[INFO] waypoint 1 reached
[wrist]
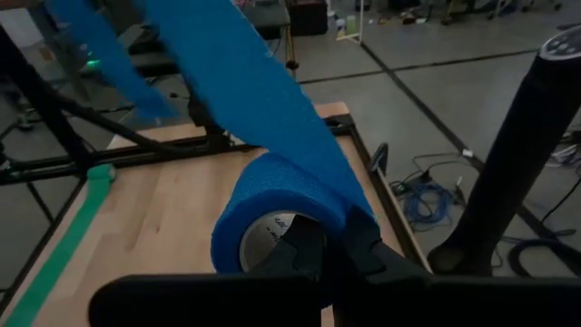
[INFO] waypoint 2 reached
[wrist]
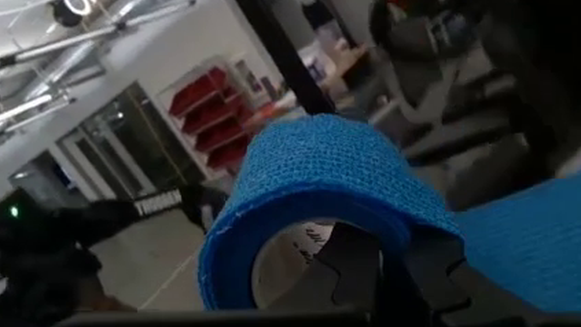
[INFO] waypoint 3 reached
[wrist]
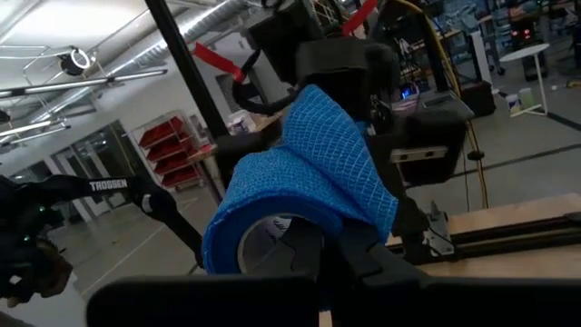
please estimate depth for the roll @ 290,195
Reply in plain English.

The roll @ 290,195 sits about 0.3ft away.

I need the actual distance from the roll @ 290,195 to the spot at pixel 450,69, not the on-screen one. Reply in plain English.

4.5ft

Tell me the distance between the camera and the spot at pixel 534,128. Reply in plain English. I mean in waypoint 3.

Somewhere near 9.0ft.

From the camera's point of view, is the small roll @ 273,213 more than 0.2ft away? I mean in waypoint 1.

Yes.

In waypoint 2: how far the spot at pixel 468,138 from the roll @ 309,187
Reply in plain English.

Approximately 3.7ft.

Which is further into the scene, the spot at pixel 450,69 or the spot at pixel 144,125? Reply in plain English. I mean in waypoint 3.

The spot at pixel 144,125 is farther.

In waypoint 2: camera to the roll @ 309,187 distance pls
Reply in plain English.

The depth is 0.3ft.

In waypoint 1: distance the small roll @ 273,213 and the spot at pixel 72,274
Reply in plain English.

2.2ft or so.

